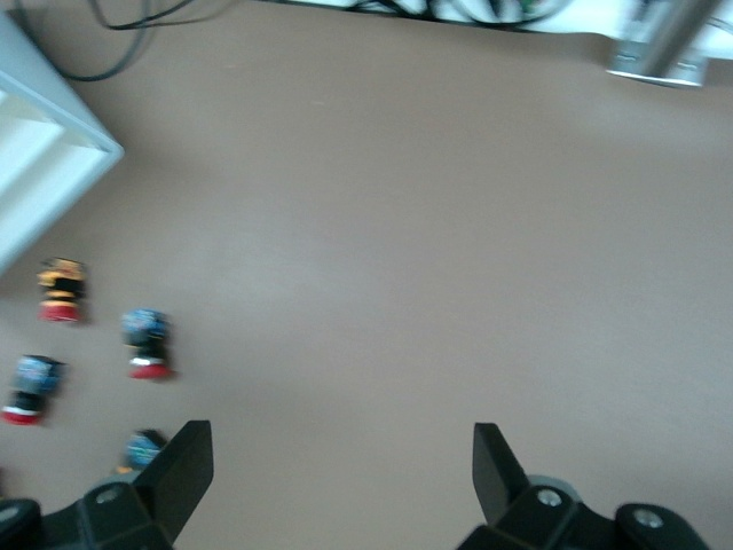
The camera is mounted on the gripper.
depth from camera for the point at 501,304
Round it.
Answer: That's 46 centimetres.
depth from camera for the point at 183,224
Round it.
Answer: That's 55 centimetres.
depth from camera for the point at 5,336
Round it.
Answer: That's 57 centimetres.
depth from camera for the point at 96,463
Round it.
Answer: That's 51 centimetres.
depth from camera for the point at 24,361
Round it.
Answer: That's 52 centimetres.
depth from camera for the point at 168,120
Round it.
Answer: That's 58 centimetres.
